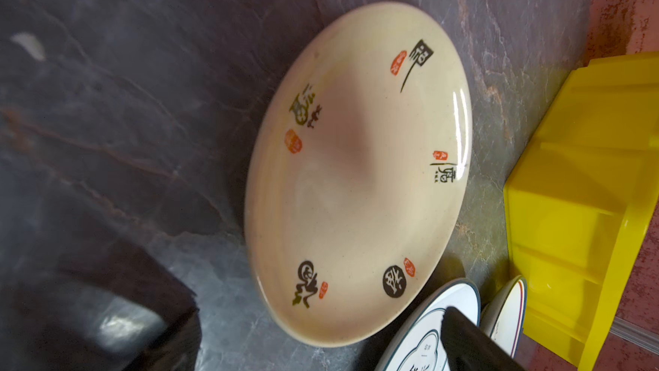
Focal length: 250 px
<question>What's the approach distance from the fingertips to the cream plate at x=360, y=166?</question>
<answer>5.3 cm.</answer>
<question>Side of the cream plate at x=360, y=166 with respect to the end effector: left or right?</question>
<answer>Right.</answer>
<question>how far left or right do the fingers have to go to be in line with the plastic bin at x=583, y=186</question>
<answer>Right 23.5 cm.</answer>
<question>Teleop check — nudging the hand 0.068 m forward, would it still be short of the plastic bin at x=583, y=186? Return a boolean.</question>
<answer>True</answer>
